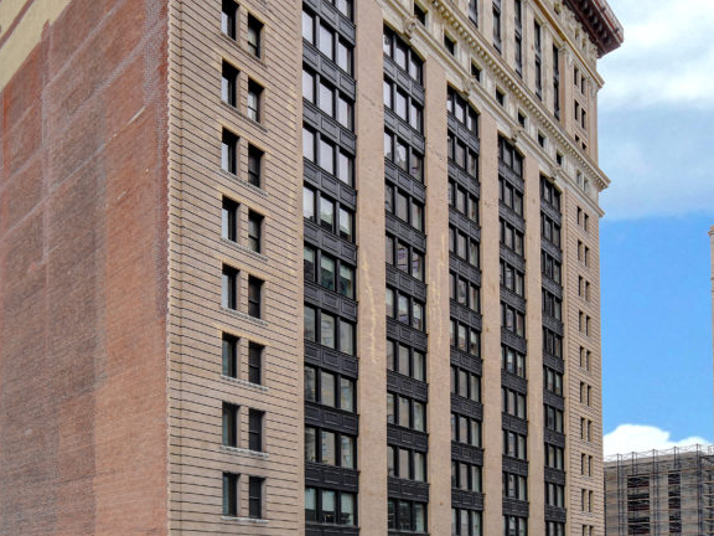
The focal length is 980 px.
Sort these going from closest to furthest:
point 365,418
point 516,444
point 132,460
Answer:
point 132,460, point 365,418, point 516,444

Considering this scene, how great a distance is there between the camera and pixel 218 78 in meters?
38.3

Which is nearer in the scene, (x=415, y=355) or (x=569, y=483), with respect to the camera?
(x=415, y=355)

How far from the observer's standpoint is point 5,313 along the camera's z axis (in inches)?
1858

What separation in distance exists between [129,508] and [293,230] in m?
13.2

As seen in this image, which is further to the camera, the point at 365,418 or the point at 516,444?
the point at 516,444

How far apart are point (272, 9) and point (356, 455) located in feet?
65.1

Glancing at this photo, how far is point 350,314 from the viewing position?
147 feet

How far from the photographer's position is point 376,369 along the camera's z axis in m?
45.6

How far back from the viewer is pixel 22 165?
156ft

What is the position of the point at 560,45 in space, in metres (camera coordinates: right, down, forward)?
(15.26, -16.66, 74.50)

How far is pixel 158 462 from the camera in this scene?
112ft

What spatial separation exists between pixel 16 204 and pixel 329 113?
638 inches

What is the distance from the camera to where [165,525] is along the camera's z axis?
3335 centimetres

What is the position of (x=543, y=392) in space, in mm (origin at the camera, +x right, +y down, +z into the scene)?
(12089, 8097, 63834)

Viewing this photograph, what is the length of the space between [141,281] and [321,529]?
13.0m

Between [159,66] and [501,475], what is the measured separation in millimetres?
31752

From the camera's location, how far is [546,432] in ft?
209

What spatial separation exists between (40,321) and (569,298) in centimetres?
3874

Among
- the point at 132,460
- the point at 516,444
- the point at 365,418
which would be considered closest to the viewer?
the point at 132,460

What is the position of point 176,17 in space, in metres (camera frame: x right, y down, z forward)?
(-6.80, -9.41, 36.93)

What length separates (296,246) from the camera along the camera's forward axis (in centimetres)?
4141

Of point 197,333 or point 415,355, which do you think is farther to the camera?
point 415,355
